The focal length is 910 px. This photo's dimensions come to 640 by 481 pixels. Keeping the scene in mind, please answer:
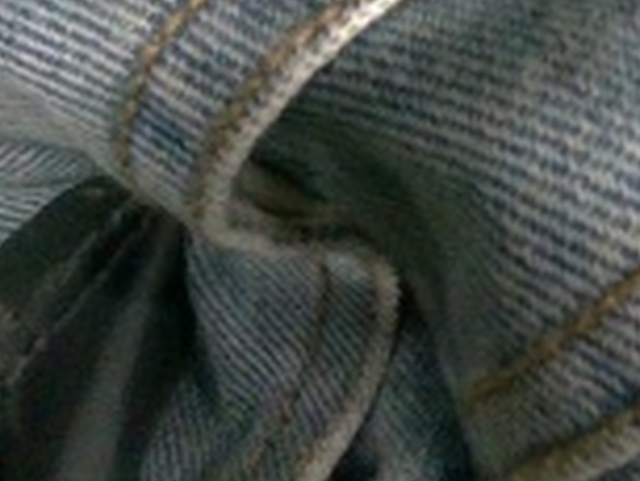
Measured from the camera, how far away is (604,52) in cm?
6.7

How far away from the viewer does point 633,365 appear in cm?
7.6

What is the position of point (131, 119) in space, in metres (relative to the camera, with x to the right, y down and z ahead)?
(-0.014, -0.009, 0.071)

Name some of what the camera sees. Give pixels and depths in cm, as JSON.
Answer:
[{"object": "jeans", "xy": [458, 73], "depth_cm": 6.4}]

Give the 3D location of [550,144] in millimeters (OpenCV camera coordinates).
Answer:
(18, -8, 70)

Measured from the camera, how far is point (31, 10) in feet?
0.238

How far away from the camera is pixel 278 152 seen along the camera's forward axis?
7.5 centimetres

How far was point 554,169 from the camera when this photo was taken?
0.229 ft

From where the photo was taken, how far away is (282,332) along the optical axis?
81 mm

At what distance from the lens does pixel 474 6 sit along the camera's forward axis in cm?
6.5

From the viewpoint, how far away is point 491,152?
0.064 metres
